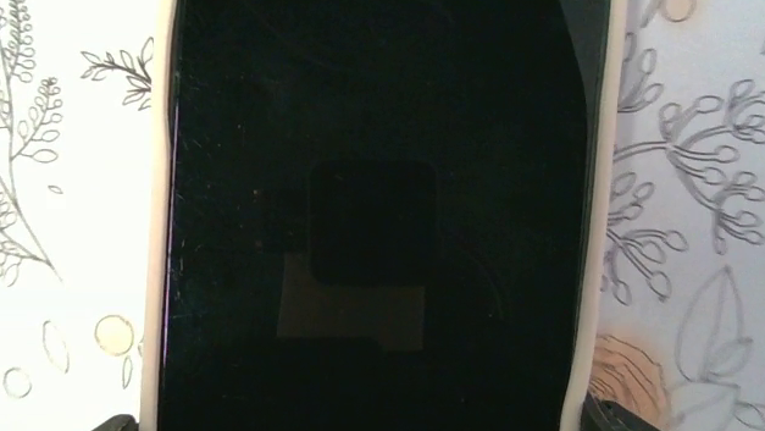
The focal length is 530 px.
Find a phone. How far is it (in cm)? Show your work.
Pixel: (380, 189)
Edge pixels: (152, 240), (600, 256)
Size in pixels = √((600 - 152)² + (256 - 240)²) = 448 px
Physical size ≈ 8.9 cm
Depth = focal length × physical size / size in pixels = 530 × 8.9 / 448 = 10.5 cm
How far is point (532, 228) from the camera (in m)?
0.102
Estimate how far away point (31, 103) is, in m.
0.101
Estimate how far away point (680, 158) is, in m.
0.109
